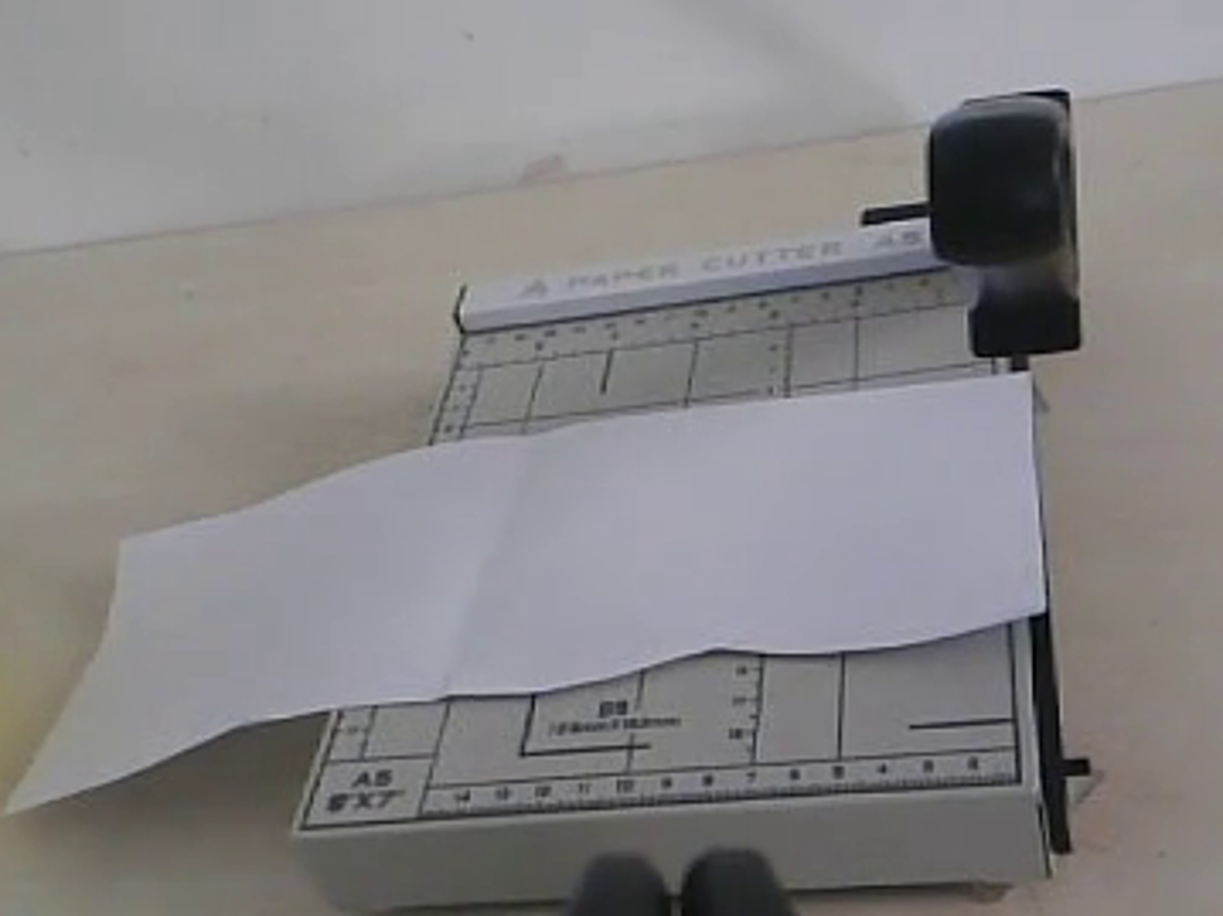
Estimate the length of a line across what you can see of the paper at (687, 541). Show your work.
Actual span ≈ 27.7 cm
Opposite edges: (100, 651), (1034, 477)
Span in the image = √((1034 - 100)² + (651 - 477)²) = 950 px
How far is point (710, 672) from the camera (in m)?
0.41
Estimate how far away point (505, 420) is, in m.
0.51
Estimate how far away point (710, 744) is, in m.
0.40
